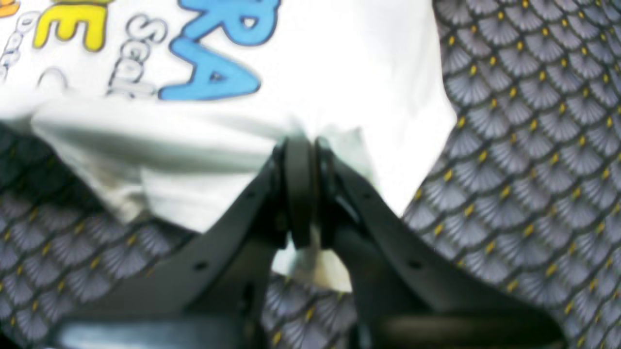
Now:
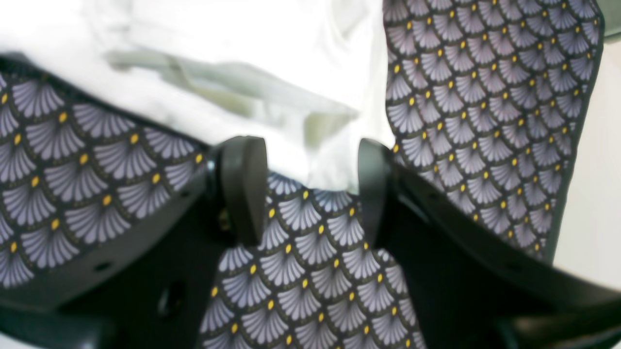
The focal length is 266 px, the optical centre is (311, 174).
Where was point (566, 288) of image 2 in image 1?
on the gripper
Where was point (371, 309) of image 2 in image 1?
hidden
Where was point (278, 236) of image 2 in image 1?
hidden
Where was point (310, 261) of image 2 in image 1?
hidden
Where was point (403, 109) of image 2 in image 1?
[464, 83]
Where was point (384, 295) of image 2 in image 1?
hidden
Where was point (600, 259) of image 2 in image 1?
out of view
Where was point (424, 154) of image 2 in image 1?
[496, 126]
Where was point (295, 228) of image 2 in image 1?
hidden
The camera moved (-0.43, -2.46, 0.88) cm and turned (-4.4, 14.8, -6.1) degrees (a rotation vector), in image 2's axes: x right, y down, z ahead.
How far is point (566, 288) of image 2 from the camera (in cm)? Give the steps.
Same point in image 1: it moves with the camera, so can't triangulate
Depth by eye ≈ 4.7 cm
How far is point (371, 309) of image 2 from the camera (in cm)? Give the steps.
Same point in image 1: hidden, so can't triangulate
Depth by eye ≈ 20.4 cm
